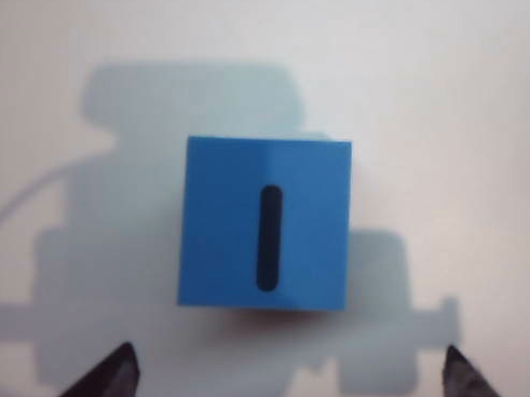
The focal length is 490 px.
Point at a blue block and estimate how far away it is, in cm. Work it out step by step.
Pixel: (266, 206)
Endpoints: (261, 308), (268, 141)
Size in pixels = √((268 − 261)² + (308 − 141)²) = 167 px
True size ≈ 4.9 cm
Distance = focal length × true size / size in pixels = 490 × 4.9 / 167 = 14.4 cm
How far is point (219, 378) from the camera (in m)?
0.19
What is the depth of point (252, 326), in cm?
19.4
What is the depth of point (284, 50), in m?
0.20
